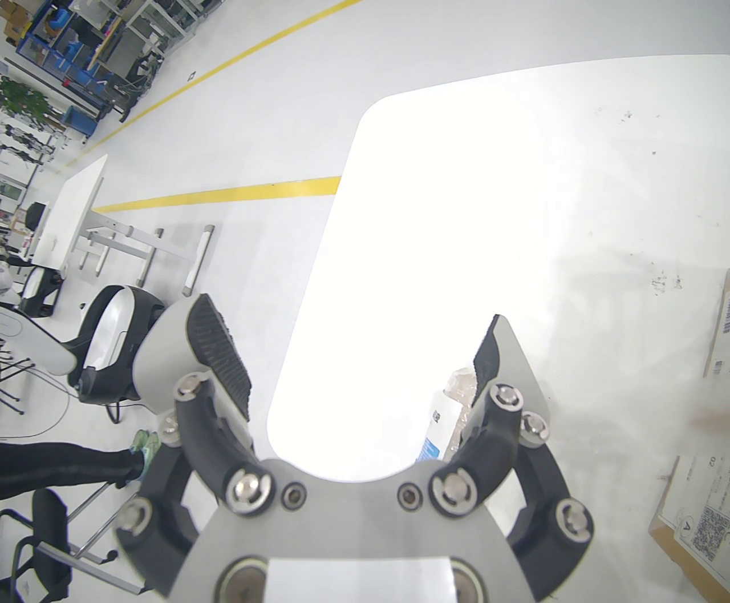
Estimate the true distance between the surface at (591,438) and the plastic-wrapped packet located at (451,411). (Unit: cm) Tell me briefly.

Around 12.9 cm, point to point.

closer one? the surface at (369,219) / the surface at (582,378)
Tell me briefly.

The surface at (582,378) is closer.

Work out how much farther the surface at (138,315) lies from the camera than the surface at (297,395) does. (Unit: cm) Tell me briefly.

The gap is 109.5 cm.

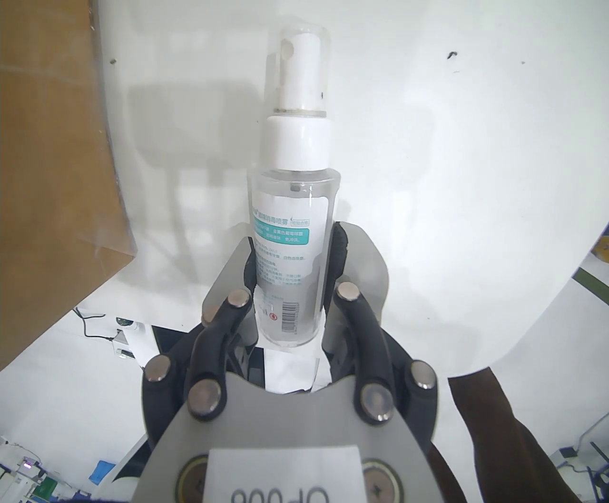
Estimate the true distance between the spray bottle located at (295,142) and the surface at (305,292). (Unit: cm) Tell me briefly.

Around 6.4 cm, point to point.

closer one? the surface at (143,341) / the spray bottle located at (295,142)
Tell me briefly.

The spray bottle located at (295,142) is closer.

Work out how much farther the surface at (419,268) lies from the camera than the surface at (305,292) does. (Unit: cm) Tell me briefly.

The gap is 3.4 cm.

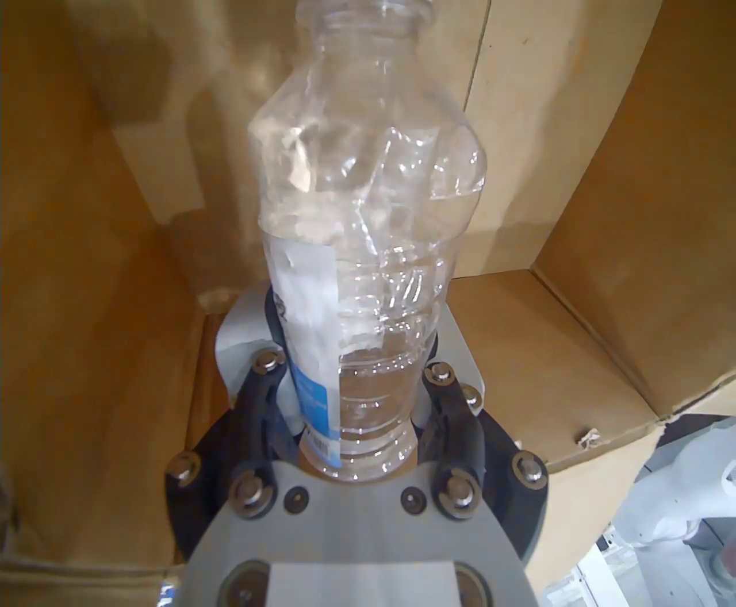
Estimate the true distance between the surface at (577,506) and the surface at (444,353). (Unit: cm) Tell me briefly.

Around 18.0 cm, point to point.

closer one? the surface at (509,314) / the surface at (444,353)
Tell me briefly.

The surface at (444,353) is closer.

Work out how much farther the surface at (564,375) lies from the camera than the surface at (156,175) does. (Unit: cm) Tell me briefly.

The gap is 4.2 cm.

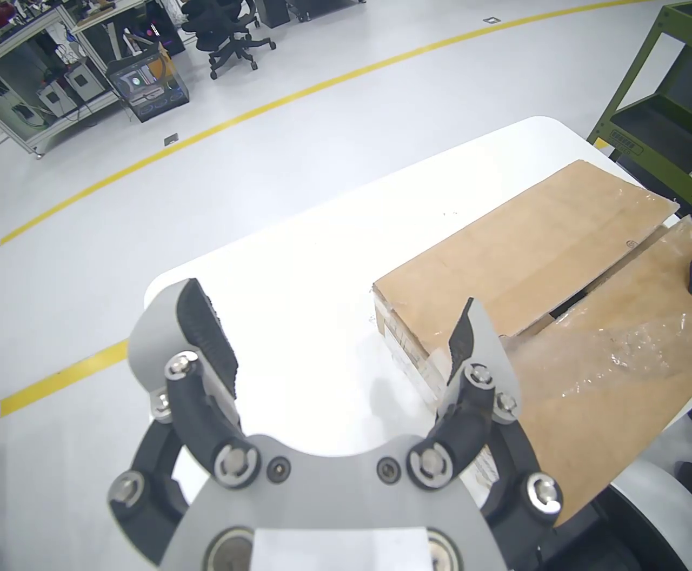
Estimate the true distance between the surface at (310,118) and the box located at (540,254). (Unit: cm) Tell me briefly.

Around 195.6 cm, point to point.

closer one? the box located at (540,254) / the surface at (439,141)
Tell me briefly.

The box located at (540,254) is closer.

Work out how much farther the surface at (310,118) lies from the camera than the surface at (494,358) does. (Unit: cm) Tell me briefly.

The gap is 168.2 cm.

